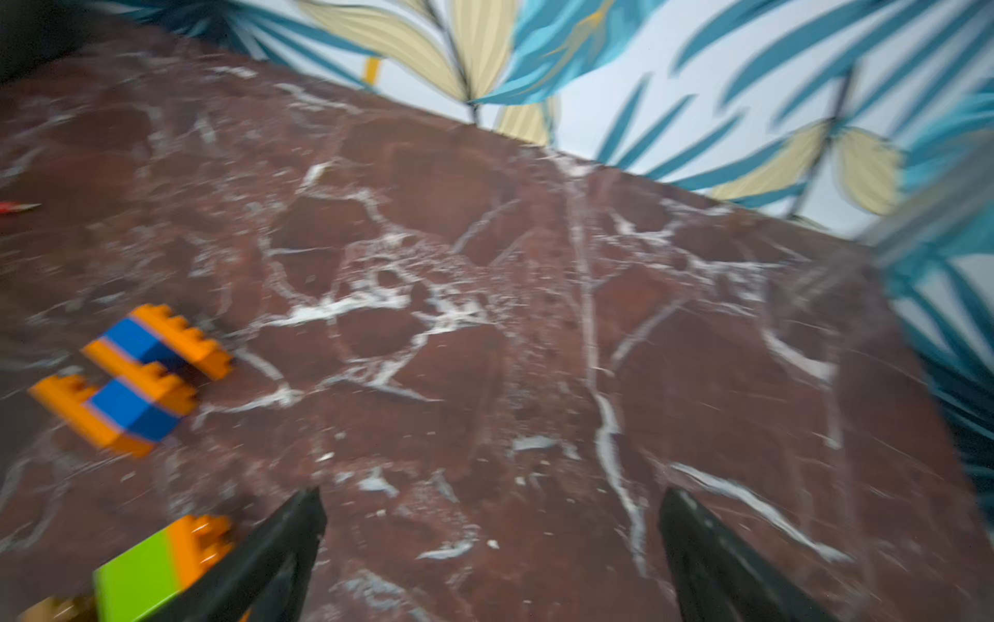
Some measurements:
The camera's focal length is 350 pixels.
Operator: Suppose you drive the end effector forward by 0.02 metres. Would you still come up short of the lime-green brick?
Robot: Yes.
